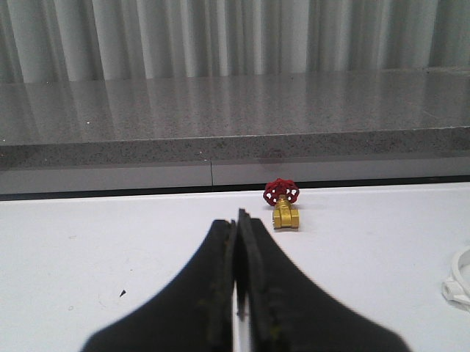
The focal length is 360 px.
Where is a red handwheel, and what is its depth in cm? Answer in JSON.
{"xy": [277, 187], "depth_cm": 52.5}
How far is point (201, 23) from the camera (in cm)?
101.1
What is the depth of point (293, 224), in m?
0.477
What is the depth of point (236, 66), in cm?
105.7
